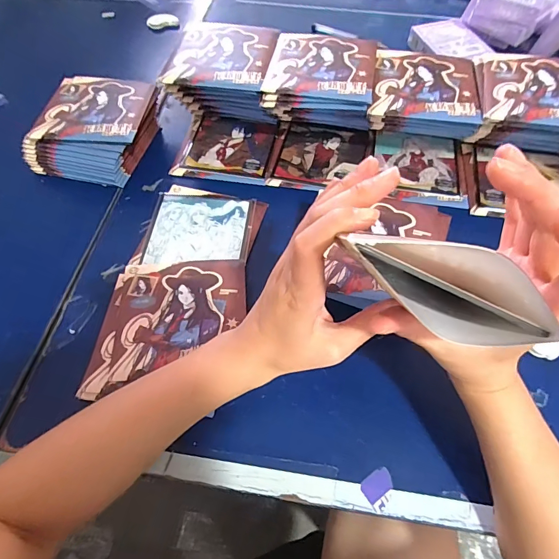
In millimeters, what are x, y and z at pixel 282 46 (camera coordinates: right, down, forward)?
(4, -279, 465)

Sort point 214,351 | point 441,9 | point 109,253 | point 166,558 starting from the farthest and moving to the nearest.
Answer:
point 166,558
point 441,9
point 109,253
point 214,351

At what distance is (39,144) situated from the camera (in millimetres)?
444

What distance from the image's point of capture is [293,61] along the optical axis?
450mm

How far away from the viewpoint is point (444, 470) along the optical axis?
304mm

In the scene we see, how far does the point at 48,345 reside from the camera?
363mm

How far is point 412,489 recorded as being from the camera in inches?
11.68

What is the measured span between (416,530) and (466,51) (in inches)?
25.11

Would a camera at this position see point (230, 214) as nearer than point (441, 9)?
Yes

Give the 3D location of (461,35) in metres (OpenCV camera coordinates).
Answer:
(0.280, -0.376, 0.597)

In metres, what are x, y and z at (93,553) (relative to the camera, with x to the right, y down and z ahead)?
(-0.449, 0.662, 0.929)

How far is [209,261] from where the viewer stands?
0.39m

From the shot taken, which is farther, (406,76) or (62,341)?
(406,76)

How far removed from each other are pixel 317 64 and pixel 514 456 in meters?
0.42

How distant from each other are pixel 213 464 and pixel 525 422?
0.739 feet

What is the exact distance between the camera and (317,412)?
1.078 ft

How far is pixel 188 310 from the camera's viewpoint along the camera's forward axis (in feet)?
1.17

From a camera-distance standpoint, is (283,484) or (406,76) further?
(406,76)

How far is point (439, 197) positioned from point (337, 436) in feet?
0.96

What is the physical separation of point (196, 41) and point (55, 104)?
18.4 centimetres

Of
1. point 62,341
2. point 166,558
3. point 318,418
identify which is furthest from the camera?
point 166,558

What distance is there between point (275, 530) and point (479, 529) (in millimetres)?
774

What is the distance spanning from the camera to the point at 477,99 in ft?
1.37
